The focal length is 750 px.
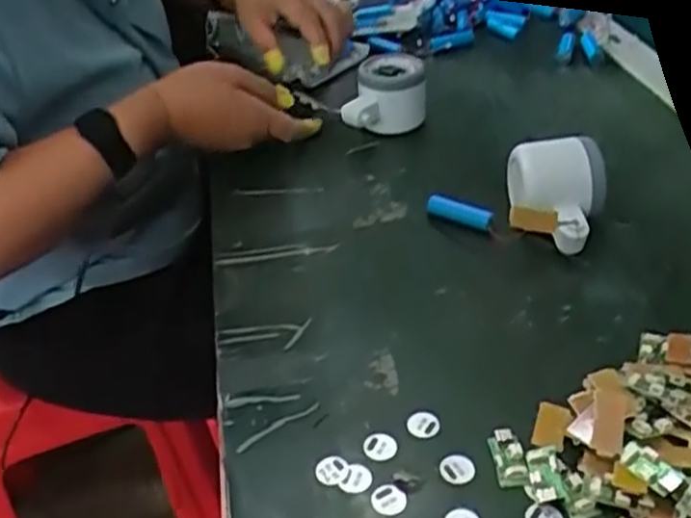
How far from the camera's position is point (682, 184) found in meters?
0.649

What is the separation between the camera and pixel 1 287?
0.714 metres

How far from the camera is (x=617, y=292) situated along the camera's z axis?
512 mm

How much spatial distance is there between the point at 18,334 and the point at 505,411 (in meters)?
0.560

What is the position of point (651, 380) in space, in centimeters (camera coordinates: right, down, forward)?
(16.5, 6.6, 40.9)

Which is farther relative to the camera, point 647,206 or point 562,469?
point 647,206

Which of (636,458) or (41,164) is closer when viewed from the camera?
(636,458)

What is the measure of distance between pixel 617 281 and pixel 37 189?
434mm

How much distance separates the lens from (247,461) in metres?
0.399

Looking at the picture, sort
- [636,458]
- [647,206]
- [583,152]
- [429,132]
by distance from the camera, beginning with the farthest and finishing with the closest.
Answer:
[429,132] → [647,206] → [583,152] → [636,458]

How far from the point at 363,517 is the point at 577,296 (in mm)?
233

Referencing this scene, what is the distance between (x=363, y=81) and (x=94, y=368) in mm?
419

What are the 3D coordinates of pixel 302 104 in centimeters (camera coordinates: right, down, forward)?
(-4.5, -16.0, 77.8)

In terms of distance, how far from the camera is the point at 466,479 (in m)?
0.386

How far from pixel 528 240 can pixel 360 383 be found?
0.187m

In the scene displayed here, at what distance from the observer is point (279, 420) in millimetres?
423

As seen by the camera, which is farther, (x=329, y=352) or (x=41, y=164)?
(x=41, y=164)

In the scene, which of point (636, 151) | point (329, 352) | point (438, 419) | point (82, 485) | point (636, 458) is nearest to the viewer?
point (636, 458)

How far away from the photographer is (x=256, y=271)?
0.557 meters

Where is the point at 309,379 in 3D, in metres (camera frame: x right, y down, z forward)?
(-0.021, 0.072, 0.448)

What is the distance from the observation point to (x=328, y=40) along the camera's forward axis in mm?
850

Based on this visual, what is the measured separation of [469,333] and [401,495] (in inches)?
5.37

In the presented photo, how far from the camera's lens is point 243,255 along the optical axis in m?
0.573
